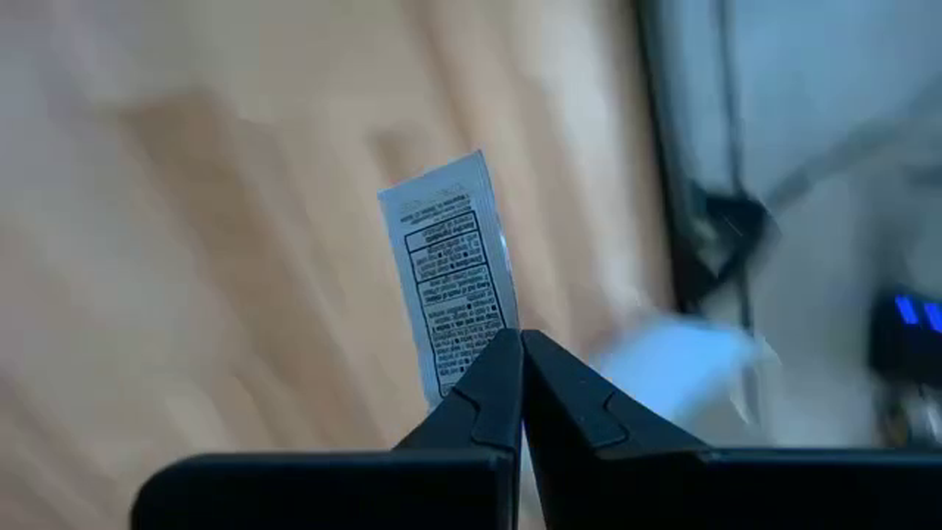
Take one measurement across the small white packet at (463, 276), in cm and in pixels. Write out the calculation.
Physical span ≈ 2.8 cm
Opposite edges: (403, 291), (509, 266)
Span in the image = √((509 − 403)² + (291 − 266)²) = 109 px
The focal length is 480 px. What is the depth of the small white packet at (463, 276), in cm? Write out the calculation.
Depth = focal length × physical span ÷ span in the image = 480 × 2.8 ÷ 109 = 12.3 cm
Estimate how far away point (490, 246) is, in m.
0.112
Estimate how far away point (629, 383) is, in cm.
32.2
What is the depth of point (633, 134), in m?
0.325
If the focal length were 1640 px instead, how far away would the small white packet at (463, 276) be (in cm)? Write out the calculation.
Depth = focal length × physical span ÷ span in the image = 1640 × 2.8 ÷ 109 = 42.1 cm
